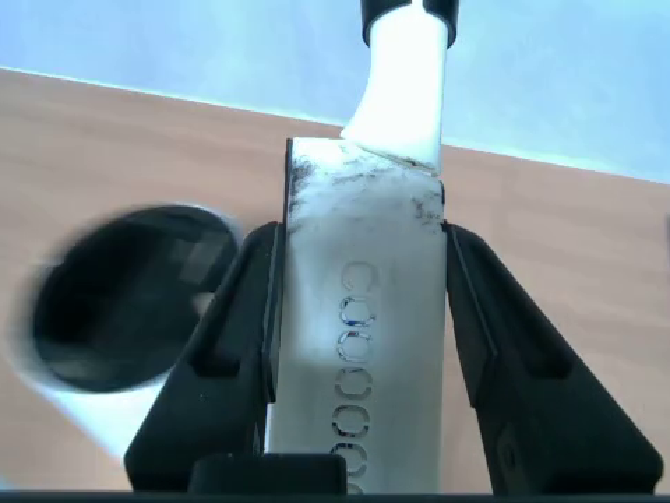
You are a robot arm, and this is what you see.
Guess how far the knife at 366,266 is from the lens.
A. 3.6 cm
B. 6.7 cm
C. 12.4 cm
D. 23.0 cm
C. 12.4 cm
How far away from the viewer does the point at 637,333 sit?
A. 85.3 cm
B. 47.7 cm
B. 47.7 cm
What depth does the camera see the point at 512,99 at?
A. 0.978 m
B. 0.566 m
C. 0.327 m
B. 0.566 m
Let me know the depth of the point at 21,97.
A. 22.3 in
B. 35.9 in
B. 35.9 in
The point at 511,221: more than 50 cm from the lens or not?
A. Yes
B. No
A. Yes
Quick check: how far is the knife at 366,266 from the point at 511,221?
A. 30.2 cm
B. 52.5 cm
B. 52.5 cm
